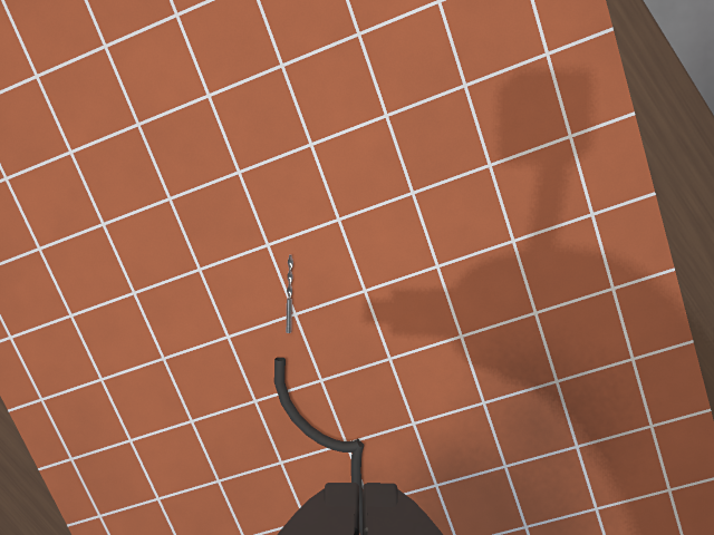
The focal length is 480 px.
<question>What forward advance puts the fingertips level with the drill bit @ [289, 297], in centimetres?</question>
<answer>16.9 centimetres.</answer>
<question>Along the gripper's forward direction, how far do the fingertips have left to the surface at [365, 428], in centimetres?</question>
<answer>16.5 centimetres.</answer>
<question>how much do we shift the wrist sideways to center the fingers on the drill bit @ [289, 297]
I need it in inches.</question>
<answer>1.8 inches to the left.</answer>
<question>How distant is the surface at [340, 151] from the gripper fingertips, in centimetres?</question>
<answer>20.1 centimetres.</answer>
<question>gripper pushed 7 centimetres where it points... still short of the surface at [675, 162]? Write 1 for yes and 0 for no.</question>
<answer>1</answer>
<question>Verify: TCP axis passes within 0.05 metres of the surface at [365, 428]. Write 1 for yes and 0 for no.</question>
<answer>0</answer>
